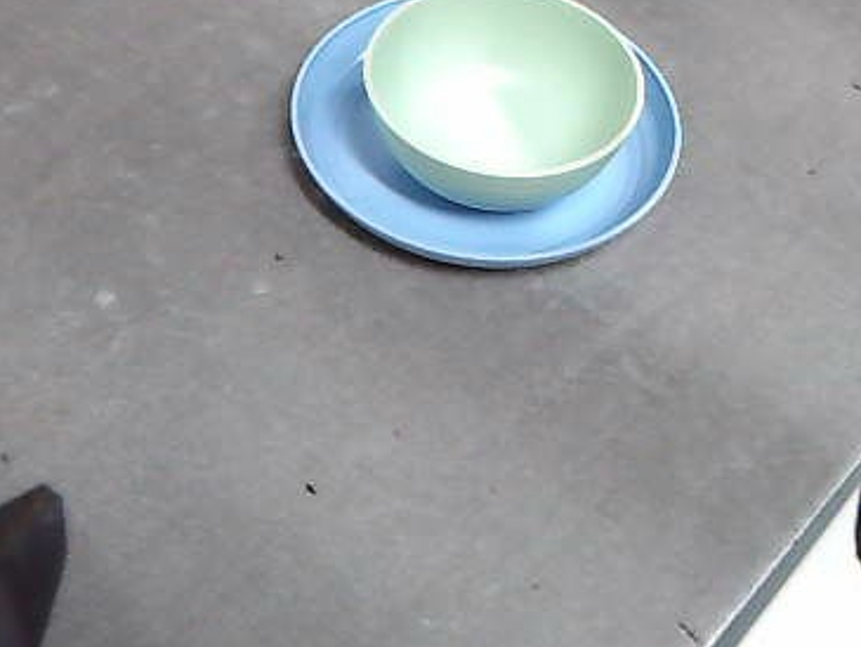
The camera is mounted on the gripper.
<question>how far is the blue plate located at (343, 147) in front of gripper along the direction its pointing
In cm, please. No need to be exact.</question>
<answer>42 cm</answer>
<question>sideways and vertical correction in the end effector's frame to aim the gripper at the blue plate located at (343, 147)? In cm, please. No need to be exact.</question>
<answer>Left: 6 cm, down: 7 cm</answer>
